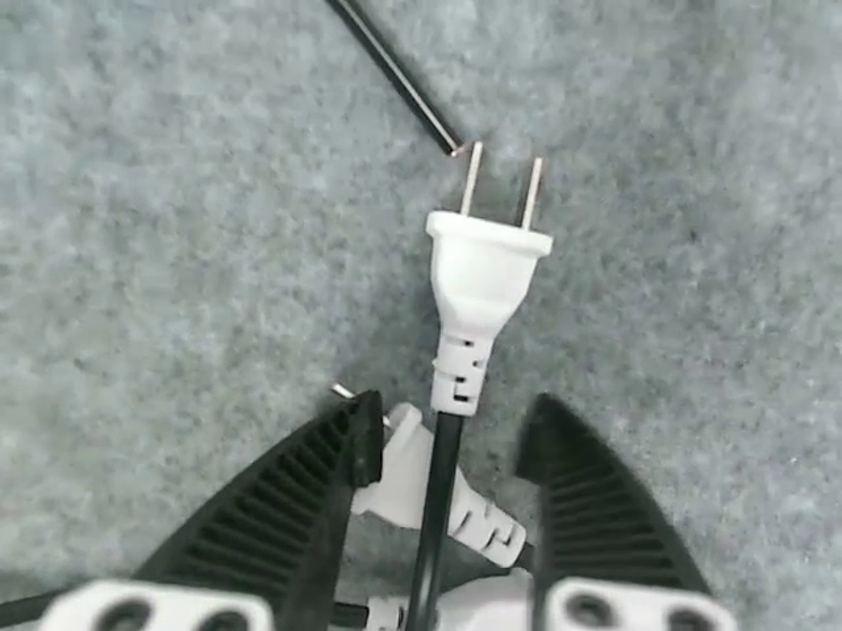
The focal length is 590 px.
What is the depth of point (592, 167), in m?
0.118
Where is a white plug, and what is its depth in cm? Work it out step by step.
Position in the image: (483, 259)
Opposite edges: (432, 281), (531, 278)
Span in pixels = sqrt((531 - 432)^2 + (281 - 278)^2) = 99 px
True span: about 1.8 cm
Depth = focal length * true span / span in pixels = 590 * 1.8 / 99 = 10.7 cm
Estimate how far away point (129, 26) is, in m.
0.100
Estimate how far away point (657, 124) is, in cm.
11.9
